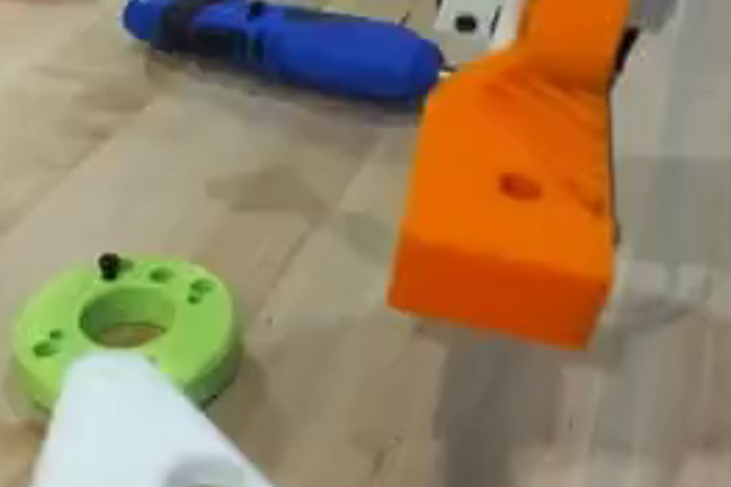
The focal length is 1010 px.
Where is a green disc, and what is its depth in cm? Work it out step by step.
Pixel: (137, 301)
Edge pixels: (14, 338), (236, 326)
Apparent size = sqrt((236 - 14)**2 + (338 - 326)**2) = 222 px
Physical size ~ 8.6 cm
Depth = focal length * physical size / apparent size = 1010 * 8.6 / 222 = 39.1 cm
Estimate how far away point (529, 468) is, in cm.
37.2
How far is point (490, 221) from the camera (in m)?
0.18
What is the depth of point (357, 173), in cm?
53.3
